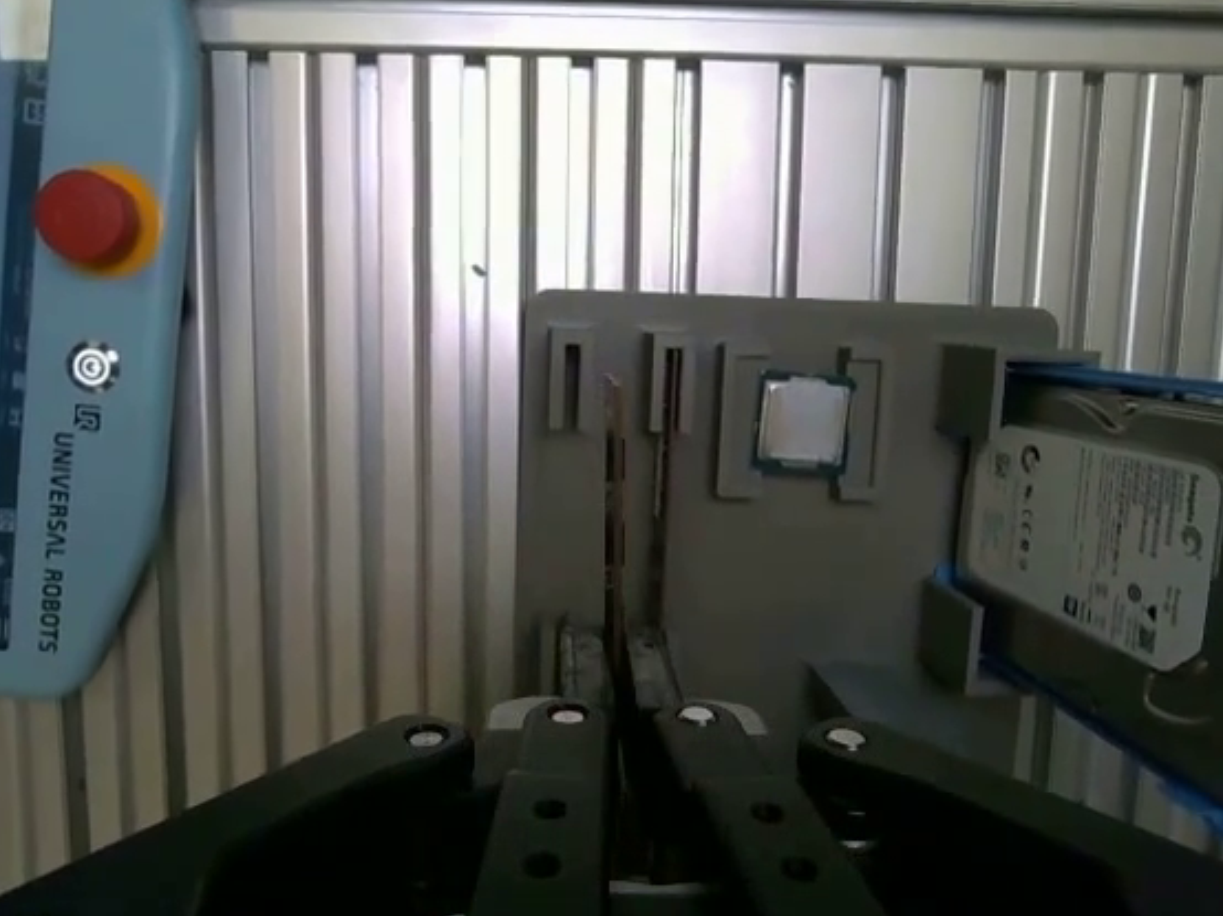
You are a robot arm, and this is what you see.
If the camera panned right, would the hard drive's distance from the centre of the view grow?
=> no
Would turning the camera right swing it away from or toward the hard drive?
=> toward
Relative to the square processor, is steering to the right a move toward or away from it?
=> toward
